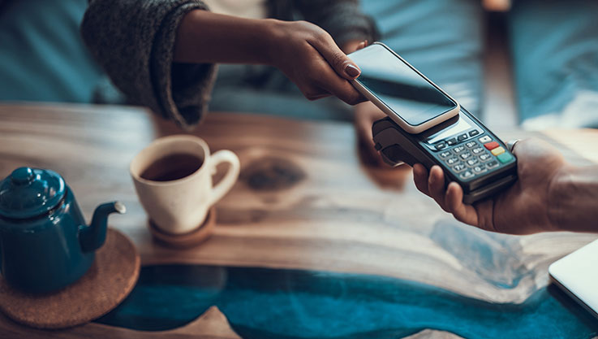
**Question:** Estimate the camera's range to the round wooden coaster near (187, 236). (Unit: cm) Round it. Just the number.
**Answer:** 77

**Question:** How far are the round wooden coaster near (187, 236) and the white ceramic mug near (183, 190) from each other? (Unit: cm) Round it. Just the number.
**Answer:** 8

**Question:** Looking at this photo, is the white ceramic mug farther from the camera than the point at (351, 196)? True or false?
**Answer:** false

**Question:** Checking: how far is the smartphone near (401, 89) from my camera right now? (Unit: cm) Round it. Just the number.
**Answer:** 72

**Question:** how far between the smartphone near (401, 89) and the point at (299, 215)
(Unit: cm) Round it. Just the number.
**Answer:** 20

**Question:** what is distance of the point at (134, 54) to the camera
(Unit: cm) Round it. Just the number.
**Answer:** 80

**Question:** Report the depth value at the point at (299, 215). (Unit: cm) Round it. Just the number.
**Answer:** 81

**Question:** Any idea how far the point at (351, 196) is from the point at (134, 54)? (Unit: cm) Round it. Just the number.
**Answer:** 32

